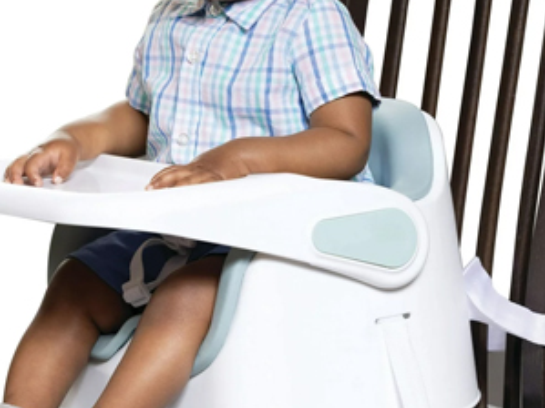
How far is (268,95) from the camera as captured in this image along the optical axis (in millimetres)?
2229

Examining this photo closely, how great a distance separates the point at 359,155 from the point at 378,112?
19cm

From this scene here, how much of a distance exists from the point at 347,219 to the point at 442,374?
0.25m

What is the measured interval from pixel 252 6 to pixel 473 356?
524 millimetres

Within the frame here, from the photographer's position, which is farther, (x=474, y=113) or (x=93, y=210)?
(x=474, y=113)

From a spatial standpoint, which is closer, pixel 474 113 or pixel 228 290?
pixel 228 290

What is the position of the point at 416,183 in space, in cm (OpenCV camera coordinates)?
(18, -3, 227)

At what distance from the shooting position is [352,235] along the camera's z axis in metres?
2.10

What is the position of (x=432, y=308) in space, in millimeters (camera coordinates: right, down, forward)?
(194, 127, 2208)

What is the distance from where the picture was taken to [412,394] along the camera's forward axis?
214 centimetres

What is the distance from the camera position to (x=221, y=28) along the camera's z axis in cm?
228

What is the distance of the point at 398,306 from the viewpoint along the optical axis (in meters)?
2.16

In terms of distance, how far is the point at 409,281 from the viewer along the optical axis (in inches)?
85.1

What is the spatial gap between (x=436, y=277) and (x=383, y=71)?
48 centimetres

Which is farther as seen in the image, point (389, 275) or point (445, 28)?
point (445, 28)

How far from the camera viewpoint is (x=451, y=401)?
7.29 ft

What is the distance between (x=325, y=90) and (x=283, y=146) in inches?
4.6

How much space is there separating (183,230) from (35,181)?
0.95 feet

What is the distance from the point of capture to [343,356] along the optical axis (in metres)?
2.11

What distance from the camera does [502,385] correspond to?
2.56 metres

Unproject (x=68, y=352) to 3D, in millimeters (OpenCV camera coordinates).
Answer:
(-247, 179, 2201)
